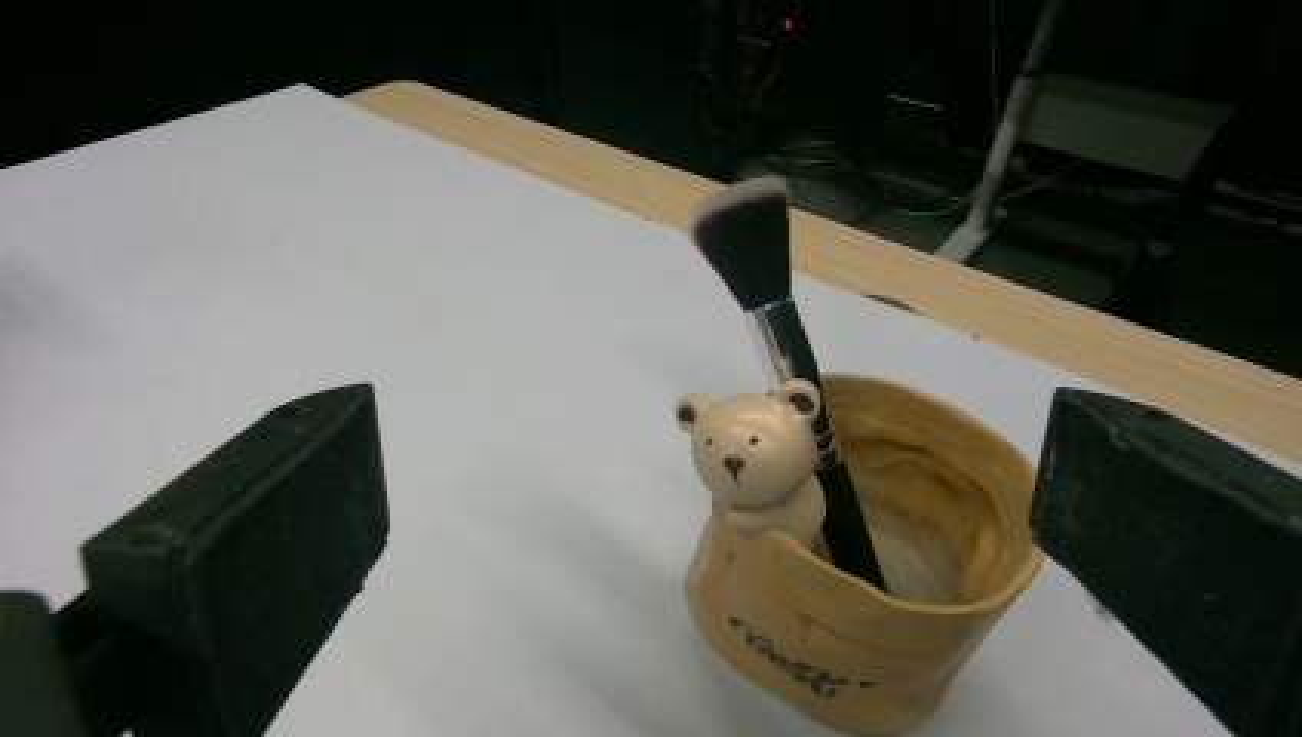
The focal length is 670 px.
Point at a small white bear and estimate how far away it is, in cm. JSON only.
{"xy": [753, 434], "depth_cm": 14.3}
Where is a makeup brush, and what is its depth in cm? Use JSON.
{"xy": [738, 225], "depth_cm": 17.1}
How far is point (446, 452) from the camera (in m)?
0.273
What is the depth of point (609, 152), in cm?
53.4
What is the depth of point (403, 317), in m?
0.341
